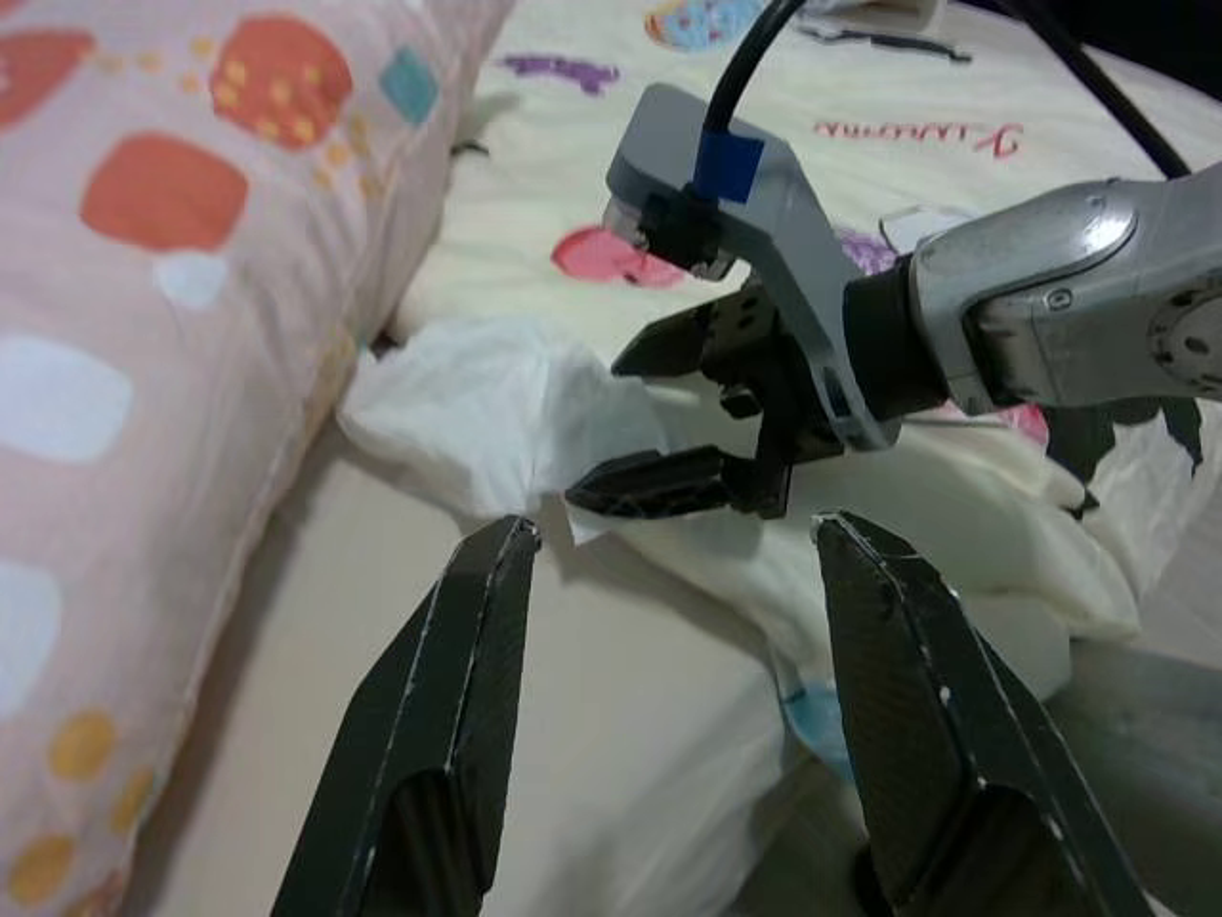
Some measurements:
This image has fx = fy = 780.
In this image, the depth of the pink pillow is roughly 29cm.
The physical width of the white tissue located at (499, 409) comes out to 10cm.
The white tissue located at (499, 409) has a depth from the camera of 33cm.
